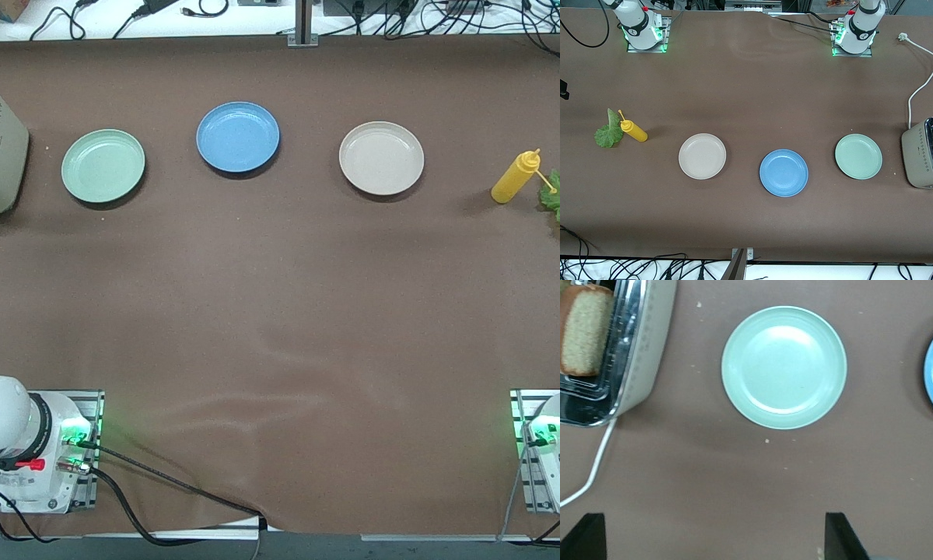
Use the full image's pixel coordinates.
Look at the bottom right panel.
What direction, left or right, puts the gripper in line with the silver toaster at pixel <645, 336>? Answer: Left for the silver toaster at pixel <645, 336>.
In the direction the gripper is pointing, how far off is the silver toaster at pixel <645, 336>? Answer: That'd be 31.9 cm.
Operator here: in the gripper camera, should I jog up or down to aim at the silver toaster at pixel <645, 336>? Answer: Up, toward the silver toaster at pixel <645, 336>.
